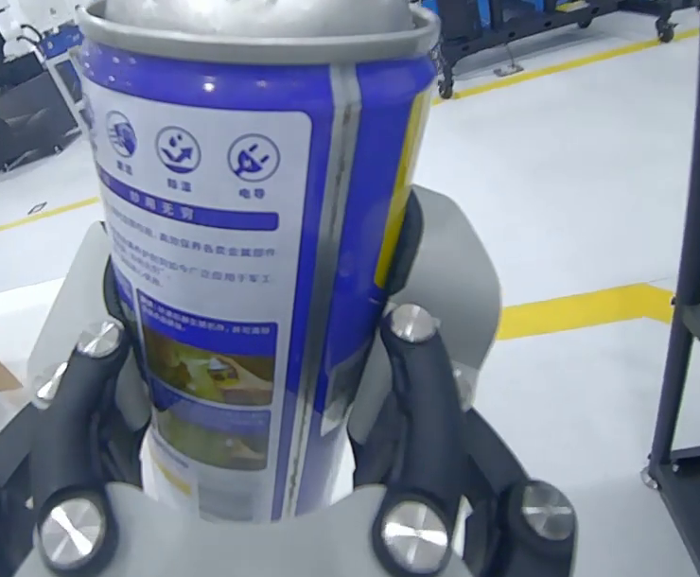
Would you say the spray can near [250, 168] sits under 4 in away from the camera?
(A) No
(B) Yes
(B)
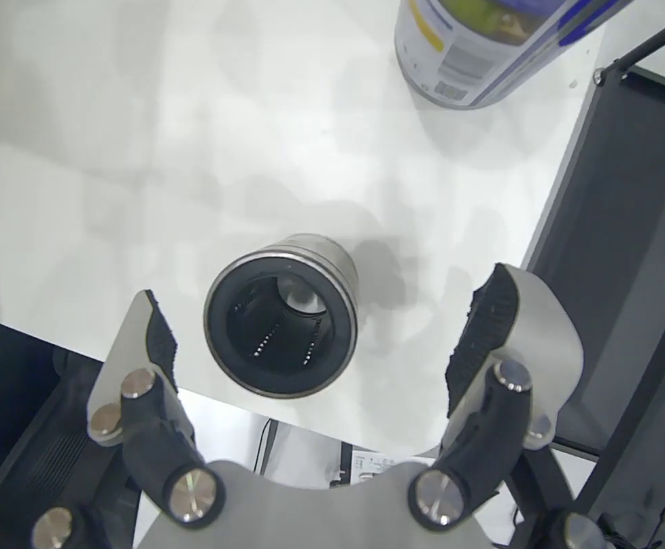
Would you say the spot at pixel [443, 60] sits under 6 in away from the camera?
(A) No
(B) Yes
(B)
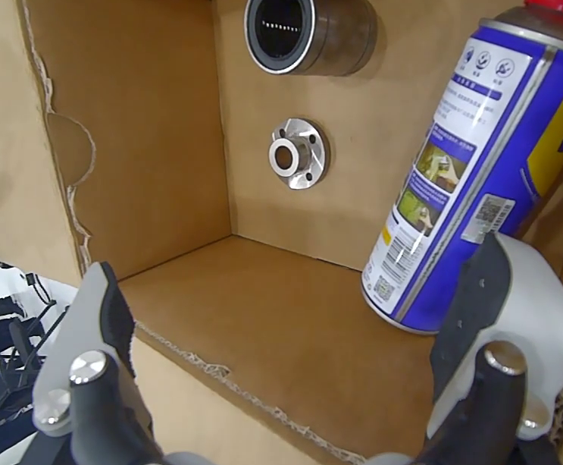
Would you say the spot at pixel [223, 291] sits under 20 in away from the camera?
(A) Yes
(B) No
(A)
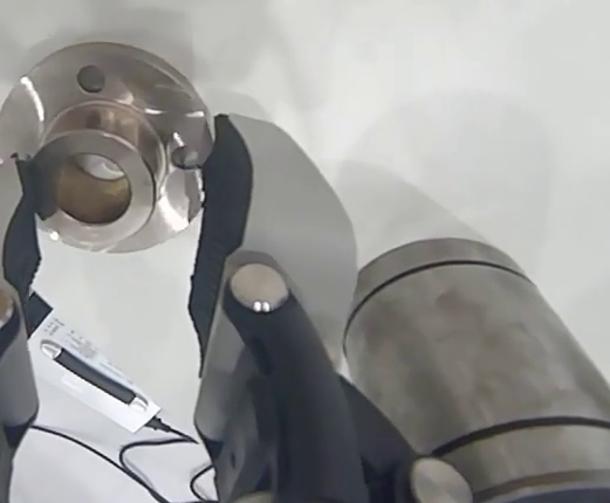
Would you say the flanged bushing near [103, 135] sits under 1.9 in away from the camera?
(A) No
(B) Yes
(A)
